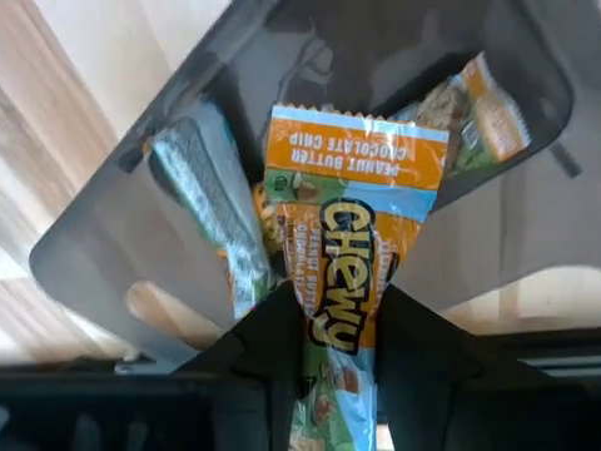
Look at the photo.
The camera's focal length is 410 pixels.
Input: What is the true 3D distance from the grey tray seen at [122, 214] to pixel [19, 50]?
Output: 95mm.
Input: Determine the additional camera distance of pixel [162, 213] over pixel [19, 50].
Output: 53mm.
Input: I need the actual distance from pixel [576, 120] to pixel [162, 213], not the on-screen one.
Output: 211mm.
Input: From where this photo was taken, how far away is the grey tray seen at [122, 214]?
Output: 239mm.
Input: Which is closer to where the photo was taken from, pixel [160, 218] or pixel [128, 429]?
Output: Pixel [128, 429].
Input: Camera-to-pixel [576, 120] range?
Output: 172mm.
